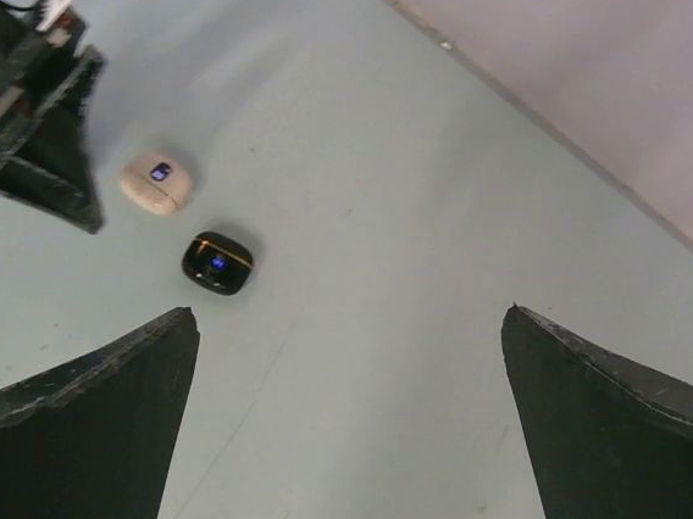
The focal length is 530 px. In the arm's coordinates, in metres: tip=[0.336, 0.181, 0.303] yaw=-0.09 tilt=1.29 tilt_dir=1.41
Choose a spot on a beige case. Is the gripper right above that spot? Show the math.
Beige case: at (155, 184)
Spot straight below the gripper: (253, 418)
Gap right in the picture: about -0.096 m
Gap up in the picture: about 0.183 m
Picture right, in the arm's axes = (cos(yaw), sin(yaw)) = (cos(-0.09), sin(-0.09)) = (0.996, -0.090)
Picture up, in the arm's axes = (-sin(yaw), cos(yaw)) = (0.090, 0.996)
Move = gap right * picture right + gap up * picture up = -0.096 * (0.996, -0.090) + 0.183 * (0.090, 0.996) = (-0.079, 0.191) m
Target = tip + move = (0.336, 0.181) + (-0.079, 0.191) = (0.257, 0.372) m
Distance to move = sqrt((-0.079)^2 + 0.191^2) = 0.207 m
Lined up (within 0.02 m)? 0.207 >= 0.02, so no
